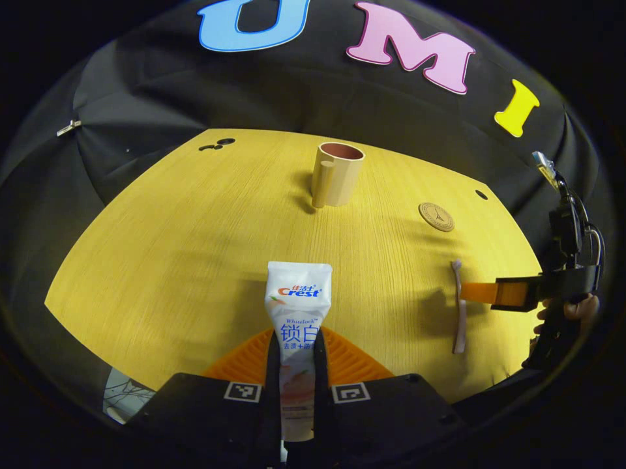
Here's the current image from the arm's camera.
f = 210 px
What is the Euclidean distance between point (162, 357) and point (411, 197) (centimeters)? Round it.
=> 55
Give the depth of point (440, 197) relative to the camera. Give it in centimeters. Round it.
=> 46
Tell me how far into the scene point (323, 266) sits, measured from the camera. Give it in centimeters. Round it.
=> 15
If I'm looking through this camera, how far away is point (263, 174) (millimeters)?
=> 407
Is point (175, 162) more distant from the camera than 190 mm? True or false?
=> True
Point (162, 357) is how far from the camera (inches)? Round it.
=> 6
